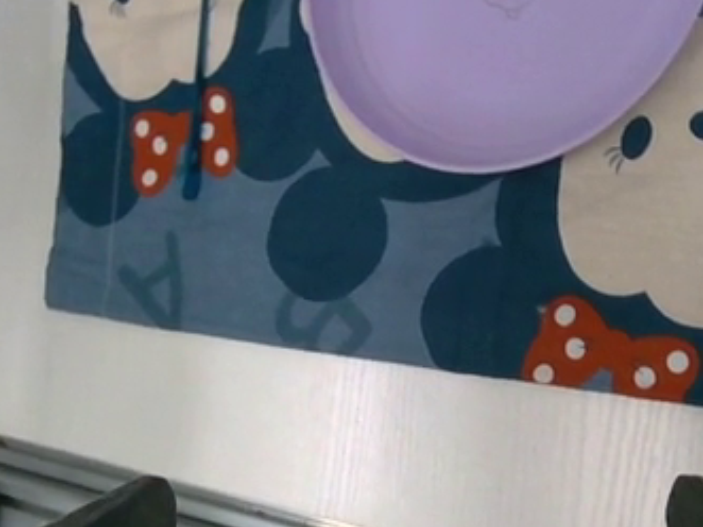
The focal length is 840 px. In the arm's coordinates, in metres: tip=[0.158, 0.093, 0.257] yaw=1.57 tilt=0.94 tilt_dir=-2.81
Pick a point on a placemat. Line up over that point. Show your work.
Placemat: pixel (644, 266)
Where the gripper would land: (652, 418)
Gap right in the image ≈ -0.003 m
Gap up in the image ≈ 0.069 m
Image right, in the arm's axes = (cos(yaw), sin(yaw)) = (cos(1.57), sin(1.57)) = (0.001, 1.000)
Image up, in the arm's axes = (-sin(yaw), cos(yaw)) = (-1.000, 0.001)
Move = gap right · image right + gap up · image up = -0.003 · (0.001, 1.000) + 0.069 · (-1.000, 0.001) = (-0.069, -0.003) m
New position = tip + move = (0.158, 0.093) + (-0.069, -0.003) = (0.089, 0.090) m
Distance to move = √((-0.069)² + (-0.003)²) = 0.069 m
Lined up to begin with (within 0.02 m)? 0.069 ≥ 0.02, so no
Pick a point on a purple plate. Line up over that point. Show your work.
Purple plate: pixel (504, 1)
Where the gripper would land: (652, 418)
Gap right in the image ≈ -0.067 m
Gap up in the image ≈ 0.198 m
Image right, in the arm's axes = (cos(yaw), sin(yaw)) = (cos(1.57), sin(1.57)) = (0.001, 1.000)
Image up, in the arm's axes = (-sin(yaw), cos(yaw)) = (-1.000, 0.001)
Move = gap right · image right + gap up · image up = -0.067 · (0.001, 1.000) + 0.198 · (-1.000, 0.001) = (-0.198, -0.067) m
New position = tip + move = (0.158, 0.093) + (-0.198, -0.067) = (-0.040, 0.026) m
Distance to move = √((-0.198)² + (-0.067)²) = 0.209 m
Lined up to begin with (within 0.02 m)? 0.209 ≥ 0.02, so no
